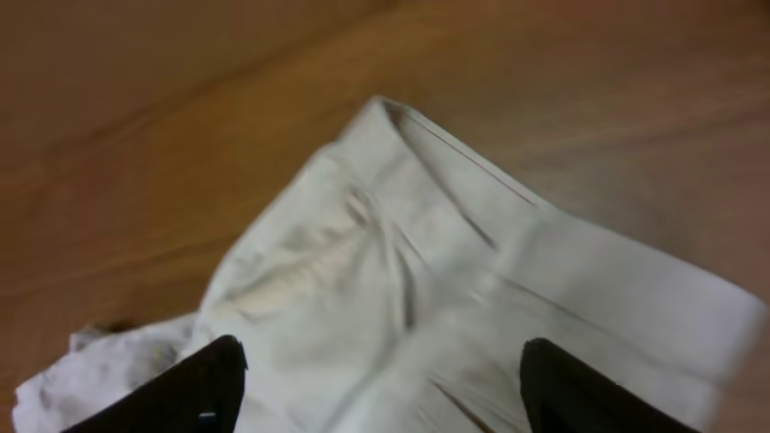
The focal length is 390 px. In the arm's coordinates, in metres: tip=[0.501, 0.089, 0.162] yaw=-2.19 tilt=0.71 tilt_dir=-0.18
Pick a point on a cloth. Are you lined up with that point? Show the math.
Cloth: at (407, 266)
Where the gripper would land, going straight down: (471, 319)
Offset right in the picture ≈ -0.042 m
Offset up in the picture ≈ 0.035 m
Picture right, in the arm's axes = (cos(yaw), sin(yaw)) = (cos(-2.19), sin(-2.19)) = (-0.580, -0.814)
Picture up, in the arm's axes = (-sin(yaw), cos(yaw)) = (0.814, -0.580)
Move = offset right × picture right + offset up × picture up = -0.042 × (-0.580, -0.814) + 0.035 × (0.814, -0.580) = (0.053, 0.014) m
Goal = tip + move = (0.501, 0.089) + (0.053, 0.014) = (0.554, 0.103) m
Distance to move = √(0.053² + 0.014²) = 0.055 m
Lined up (within 0.02 m)? 0.055 ≥ 0.02, so no
